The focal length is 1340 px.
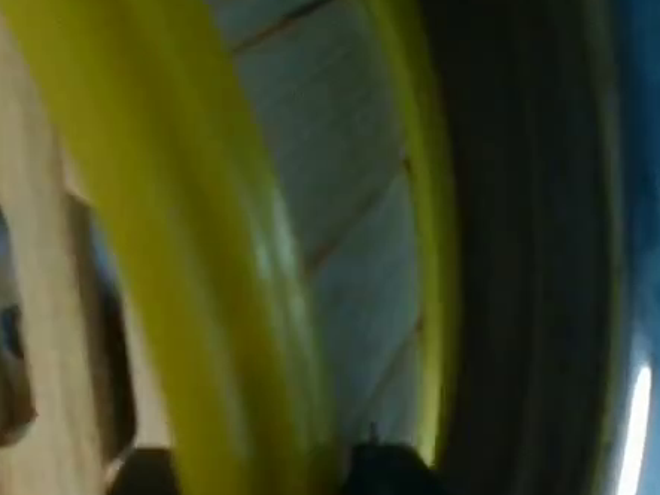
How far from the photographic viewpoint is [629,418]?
0.15 metres

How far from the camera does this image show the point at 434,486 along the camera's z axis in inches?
4.22

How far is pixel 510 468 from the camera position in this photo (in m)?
0.16

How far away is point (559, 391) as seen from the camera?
15.6cm
